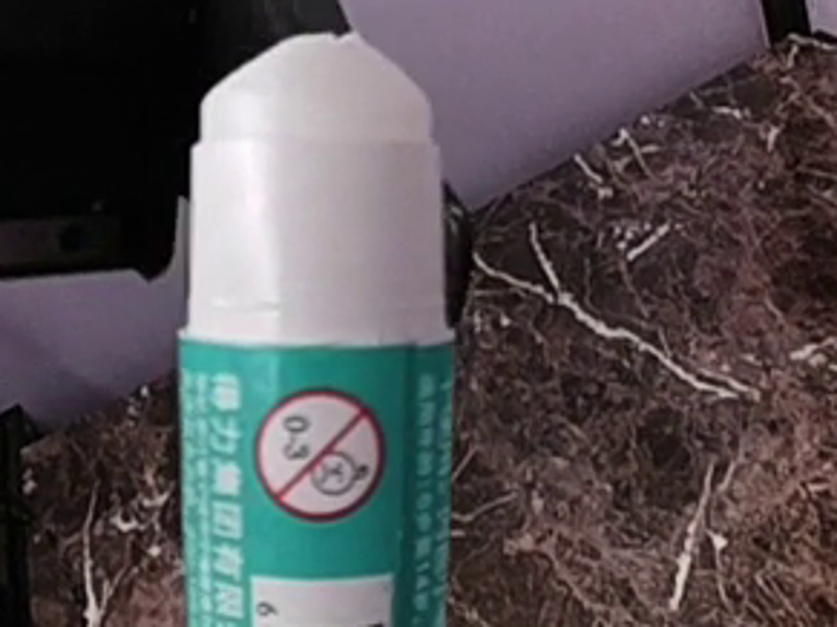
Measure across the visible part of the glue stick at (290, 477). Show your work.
Physical span: about 2.1 cm
Edge pixels: (185, 477), (450, 477)
Span in the image = 450 - 185 = 265 px
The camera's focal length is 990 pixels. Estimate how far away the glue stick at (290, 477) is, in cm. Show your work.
Depth = focal length * physical span / span in the image = 990 * 2.1 / 265 = 7.8 cm
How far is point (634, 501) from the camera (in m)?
0.46
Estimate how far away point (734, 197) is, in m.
0.61
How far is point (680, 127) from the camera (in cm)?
70.1
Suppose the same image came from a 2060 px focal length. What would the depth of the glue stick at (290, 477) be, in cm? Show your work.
Depth = focal length * physical span / span in the image = 2060 * 2.1 / 265 = 16.3 cm
